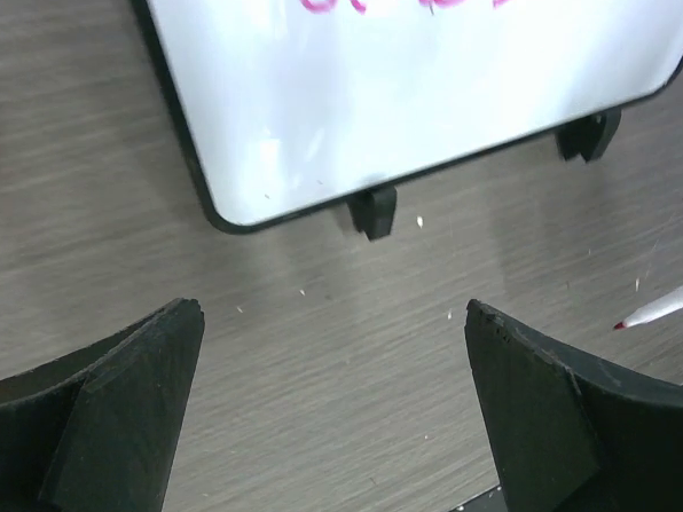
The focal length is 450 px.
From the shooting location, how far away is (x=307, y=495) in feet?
0.847

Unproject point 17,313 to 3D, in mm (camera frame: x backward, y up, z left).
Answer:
(-204, -26, 148)

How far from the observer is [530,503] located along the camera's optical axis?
3.97 inches

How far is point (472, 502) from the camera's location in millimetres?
296

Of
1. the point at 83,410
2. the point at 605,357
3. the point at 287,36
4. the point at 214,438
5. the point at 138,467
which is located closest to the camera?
the point at 83,410

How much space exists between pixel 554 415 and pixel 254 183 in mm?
148

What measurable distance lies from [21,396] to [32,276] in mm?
160

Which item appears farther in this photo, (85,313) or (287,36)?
(85,313)

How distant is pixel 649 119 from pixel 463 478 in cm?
27.9

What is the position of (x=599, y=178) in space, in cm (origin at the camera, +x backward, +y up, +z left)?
(-30.5, 5.3, -17.7)

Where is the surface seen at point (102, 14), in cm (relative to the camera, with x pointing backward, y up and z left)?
(-20.3, 11.0, 10.9)

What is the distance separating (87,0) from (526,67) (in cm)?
20.7

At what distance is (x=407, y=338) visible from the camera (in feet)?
0.884

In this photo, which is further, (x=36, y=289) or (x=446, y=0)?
(x=36, y=289)

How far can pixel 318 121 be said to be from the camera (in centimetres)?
18.9

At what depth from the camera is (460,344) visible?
28.1cm

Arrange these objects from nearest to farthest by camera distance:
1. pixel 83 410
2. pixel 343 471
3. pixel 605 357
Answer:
pixel 83 410
pixel 343 471
pixel 605 357

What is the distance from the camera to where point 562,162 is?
0.962 feet

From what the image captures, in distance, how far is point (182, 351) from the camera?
0.129m

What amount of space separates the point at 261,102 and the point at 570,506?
0.158 m

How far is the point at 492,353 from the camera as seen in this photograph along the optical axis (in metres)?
0.123

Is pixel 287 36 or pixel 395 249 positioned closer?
pixel 287 36

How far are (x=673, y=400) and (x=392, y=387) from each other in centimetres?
21.3
